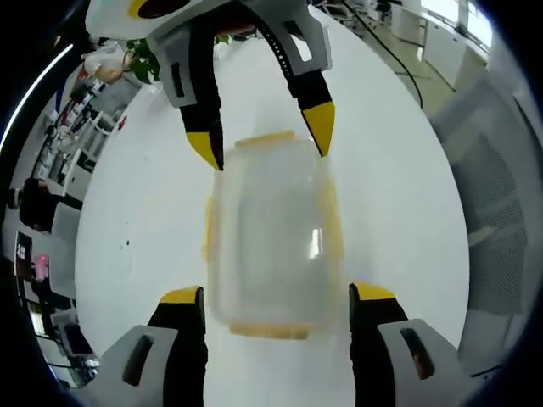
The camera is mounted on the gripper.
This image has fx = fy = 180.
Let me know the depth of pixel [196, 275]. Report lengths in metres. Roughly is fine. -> around 0.22 m
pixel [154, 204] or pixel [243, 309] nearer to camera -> pixel [243, 309]
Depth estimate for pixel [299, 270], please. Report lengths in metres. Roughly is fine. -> around 0.19 m
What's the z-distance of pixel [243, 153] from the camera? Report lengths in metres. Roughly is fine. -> around 0.27 m
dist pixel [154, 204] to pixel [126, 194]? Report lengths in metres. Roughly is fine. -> around 0.15 m
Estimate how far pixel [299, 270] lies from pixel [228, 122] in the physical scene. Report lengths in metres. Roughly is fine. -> around 0.28 m
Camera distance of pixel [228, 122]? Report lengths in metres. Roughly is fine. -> around 0.30 m
